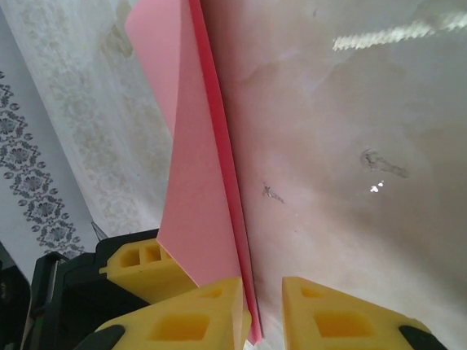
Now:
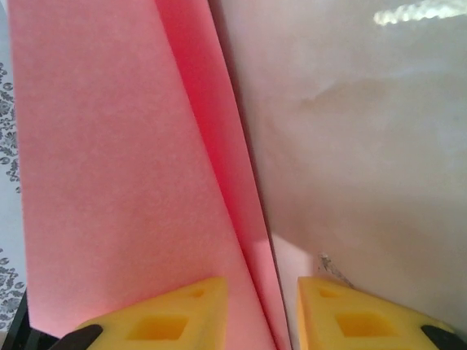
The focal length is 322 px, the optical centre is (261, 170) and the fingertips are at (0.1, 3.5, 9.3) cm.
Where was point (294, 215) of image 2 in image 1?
[247, 161]
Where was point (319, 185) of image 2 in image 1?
[257, 134]
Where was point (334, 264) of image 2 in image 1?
[272, 189]
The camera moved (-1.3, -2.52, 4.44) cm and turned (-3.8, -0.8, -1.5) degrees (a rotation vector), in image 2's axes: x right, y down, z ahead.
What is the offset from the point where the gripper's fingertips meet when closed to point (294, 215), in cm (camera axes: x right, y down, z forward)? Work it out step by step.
Match in image 1: (247, 161)
Lens distortion: small
Without the rotation = (247, 161) rotated by (3.8, 0.8, 1.5) degrees = (252, 139)
Shift in y = 139 - 215 = -76 px
Pixels from centre = 139 - 170 = -31 px
Depth = (focal length × move down - pixels from centre × move ahead) / shift = (322 × (-2.52) - (-31) × 4.44) / (-76) = (-811.44 - (-137.64)) / (-76) = -673.8 / (-76) = 8.9 cm
Right of the camera = (x - centre x) × depth / focal length = (294 - 261) × 8.9 / 322 = 0.9 cm
Down from the camera = (y - centre y) × depth / focal length = (215 - 170) × 8.9 / 322 = 1.2 cm
From the fingertips = (right, down, depth) - fingertips = (0.9, 1.2, 8.9) - (0.1, 3.5, 9.3) = (0.8, -2.3, -0.4) cm
Between the fingers? no
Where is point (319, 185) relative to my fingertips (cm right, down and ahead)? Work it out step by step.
Match in image 1: (257, 134)
Lens distortion: small
Without the rotation = (257, 134) rotated by (3.8, 0.8, 1.5) degrees = (263, 112)
Shift in y = 112 - 185 = -73 px
Pixels from centre = 112 - 170 = -58 px
Depth = (focal length × move down - pixels from centre × move ahead) / shift = (322 × (-2.52) - (-58) × 4.44) / (-73) = (-811.44 - (-257.52)) / (-73) = -553.92 / (-73) = 7.6 cm
Right of the camera = (x - centre x) × depth / focal length = (319 - 261) × 7.6 / 322 = 1.4 cm
Down from the camera = (y - centre y) × depth / focal length = (185 - 170) × 7.6 / 322 = 0.4 cm
From the fingertips = (right, down, depth) - fingertips = (1.4, 0.4, 7.6) - (0.1, 3.5, 9.3) = (1.3, -3.1, -1.7) cm
Between the fingers? no
